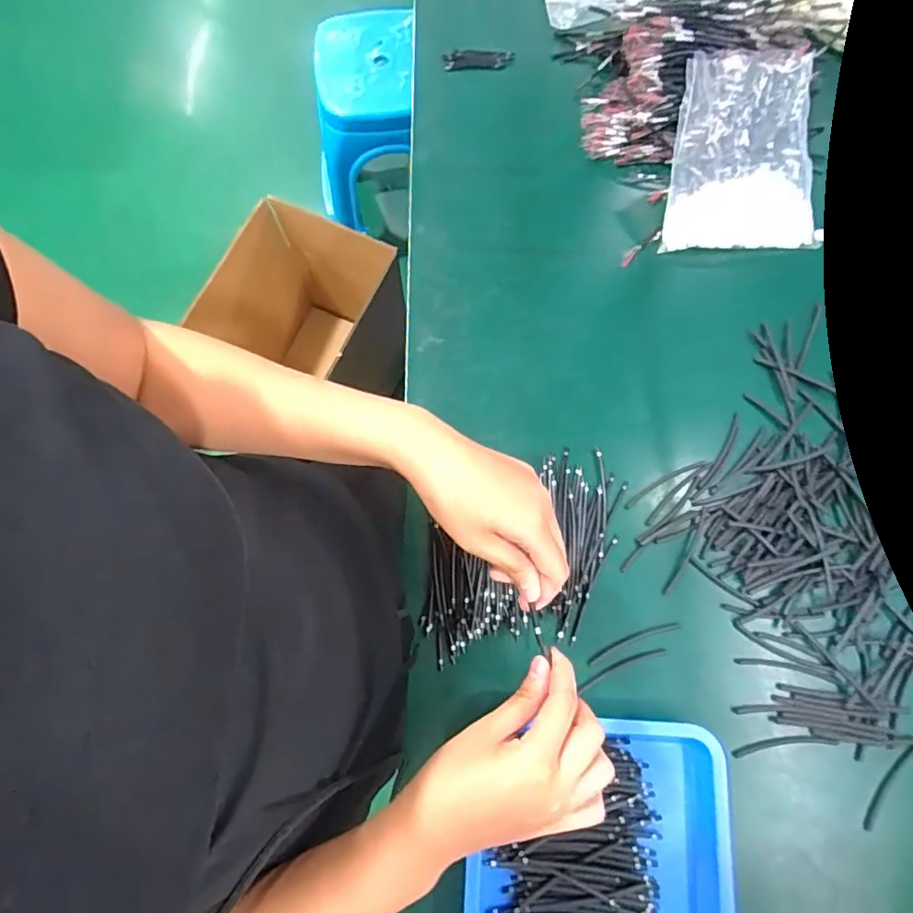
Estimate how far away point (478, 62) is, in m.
0.848
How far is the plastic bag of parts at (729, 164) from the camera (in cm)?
75.0
